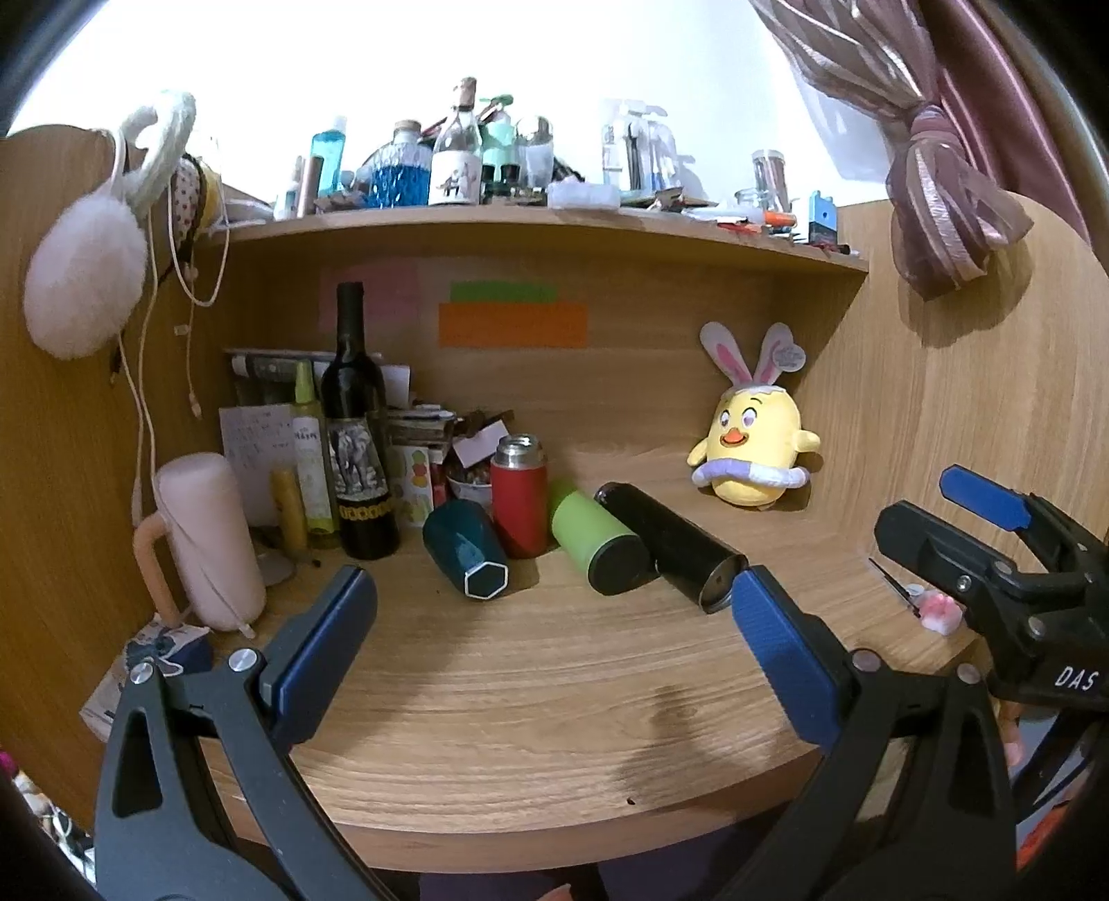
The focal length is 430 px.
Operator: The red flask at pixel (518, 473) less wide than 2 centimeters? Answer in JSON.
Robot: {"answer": false}
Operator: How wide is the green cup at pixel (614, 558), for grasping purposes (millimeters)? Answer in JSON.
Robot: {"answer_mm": 57}
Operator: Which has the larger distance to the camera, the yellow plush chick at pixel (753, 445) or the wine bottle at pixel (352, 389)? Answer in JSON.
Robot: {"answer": "yellow plush chick"}
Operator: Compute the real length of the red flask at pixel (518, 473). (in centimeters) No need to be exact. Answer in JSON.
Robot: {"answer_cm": 13}
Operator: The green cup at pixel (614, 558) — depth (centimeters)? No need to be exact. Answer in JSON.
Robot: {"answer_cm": 38}
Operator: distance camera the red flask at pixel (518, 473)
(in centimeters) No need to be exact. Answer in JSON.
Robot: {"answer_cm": 42}
